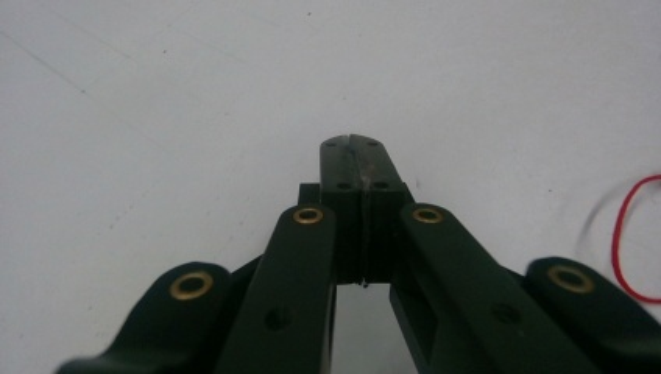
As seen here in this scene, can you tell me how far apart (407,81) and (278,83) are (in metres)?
0.061

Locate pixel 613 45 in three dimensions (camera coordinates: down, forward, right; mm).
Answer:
(-62, 147, 123)

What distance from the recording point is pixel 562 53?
149mm

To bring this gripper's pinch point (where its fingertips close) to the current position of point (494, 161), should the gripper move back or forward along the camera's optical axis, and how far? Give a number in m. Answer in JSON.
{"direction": "forward", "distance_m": 0.020}

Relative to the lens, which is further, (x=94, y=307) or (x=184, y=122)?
(x=184, y=122)

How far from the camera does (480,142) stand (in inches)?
5.23

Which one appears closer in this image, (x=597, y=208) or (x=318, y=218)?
(x=318, y=218)

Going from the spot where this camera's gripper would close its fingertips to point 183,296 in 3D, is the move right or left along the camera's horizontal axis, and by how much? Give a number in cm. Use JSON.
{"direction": "left", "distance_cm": 3.0}

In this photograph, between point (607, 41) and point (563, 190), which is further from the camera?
point (607, 41)

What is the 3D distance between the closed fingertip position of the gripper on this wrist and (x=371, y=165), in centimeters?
1.3

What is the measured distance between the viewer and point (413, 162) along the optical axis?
0.132m

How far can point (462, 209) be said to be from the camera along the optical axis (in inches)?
4.74

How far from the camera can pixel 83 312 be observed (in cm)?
12.0

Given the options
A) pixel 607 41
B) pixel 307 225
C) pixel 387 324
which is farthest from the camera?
pixel 607 41

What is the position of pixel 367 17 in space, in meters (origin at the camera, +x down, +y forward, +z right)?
(-0.089, 0.177, 0.019)

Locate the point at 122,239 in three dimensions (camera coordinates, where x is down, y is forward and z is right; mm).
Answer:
(20, 133, -83)

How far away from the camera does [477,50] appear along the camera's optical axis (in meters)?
0.156

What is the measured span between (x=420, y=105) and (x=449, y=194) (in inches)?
1.72

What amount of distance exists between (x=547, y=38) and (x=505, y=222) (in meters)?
0.097

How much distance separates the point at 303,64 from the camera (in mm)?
167

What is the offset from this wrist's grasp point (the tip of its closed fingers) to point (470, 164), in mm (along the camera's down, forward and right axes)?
(-4, 21, 48)

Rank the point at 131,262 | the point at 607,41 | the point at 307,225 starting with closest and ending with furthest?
the point at 307,225 < the point at 131,262 < the point at 607,41

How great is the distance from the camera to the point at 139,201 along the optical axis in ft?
0.461

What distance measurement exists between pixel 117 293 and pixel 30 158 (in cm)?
9.4

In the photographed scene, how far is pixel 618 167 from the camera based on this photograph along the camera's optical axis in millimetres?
120

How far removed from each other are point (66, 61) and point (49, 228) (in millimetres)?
113

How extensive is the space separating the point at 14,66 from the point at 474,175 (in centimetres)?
26.2
